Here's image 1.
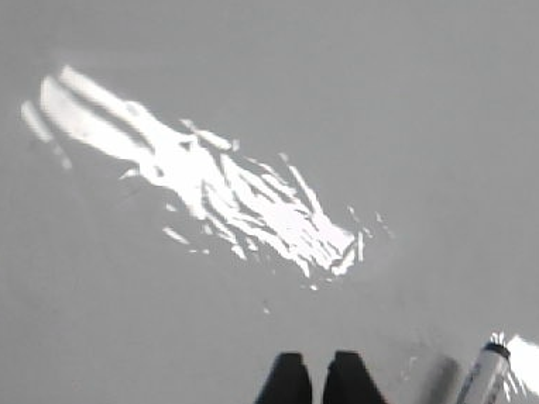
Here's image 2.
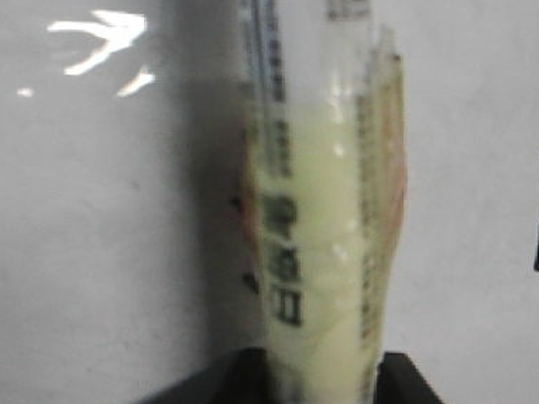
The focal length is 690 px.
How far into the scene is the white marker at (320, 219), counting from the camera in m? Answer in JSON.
{"result_m": 0.075}
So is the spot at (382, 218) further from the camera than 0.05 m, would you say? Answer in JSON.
{"result": true}
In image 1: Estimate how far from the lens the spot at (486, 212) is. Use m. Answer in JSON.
{"result_m": 0.363}
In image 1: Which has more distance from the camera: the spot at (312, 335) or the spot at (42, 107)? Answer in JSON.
{"result": "spot at (312, 335)"}
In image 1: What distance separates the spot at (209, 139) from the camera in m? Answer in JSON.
{"result_m": 0.280}
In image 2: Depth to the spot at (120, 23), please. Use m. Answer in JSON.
{"result_m": 0.079}
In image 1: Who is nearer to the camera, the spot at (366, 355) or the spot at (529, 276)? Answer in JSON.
{"result": "spot at (366, 355)"}
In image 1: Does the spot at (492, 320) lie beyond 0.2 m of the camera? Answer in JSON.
{"result": true}
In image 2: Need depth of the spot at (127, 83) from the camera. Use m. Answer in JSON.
{"result_m": 0.082}
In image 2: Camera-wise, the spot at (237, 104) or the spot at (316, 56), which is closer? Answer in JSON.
{"result": "spot at (316, 56)"}
